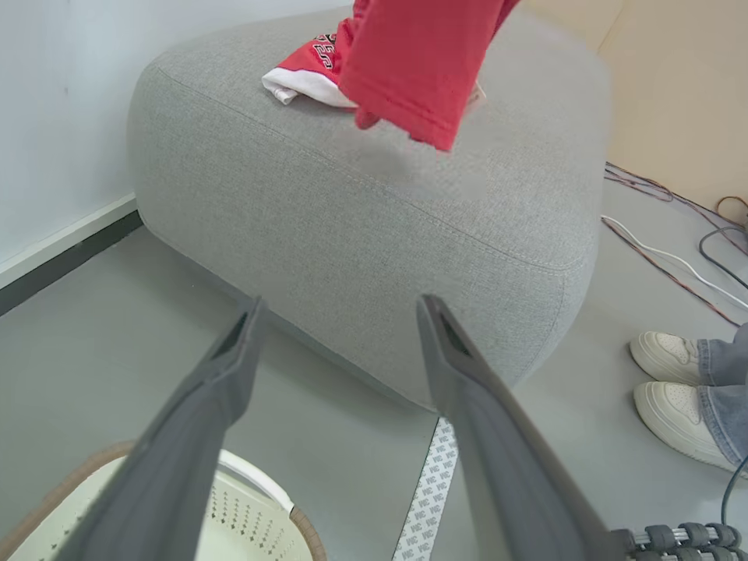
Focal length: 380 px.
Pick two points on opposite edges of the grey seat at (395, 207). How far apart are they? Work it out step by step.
True size: about 56.5 cm
Endpoints: (138, 204), (597, 210)
Size in the image = sqrt((597 - 138)^2 + (210 - 204)^2) = 459 px
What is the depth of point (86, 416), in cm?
46.8
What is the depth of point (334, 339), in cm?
47.4
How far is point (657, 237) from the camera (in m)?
1.02
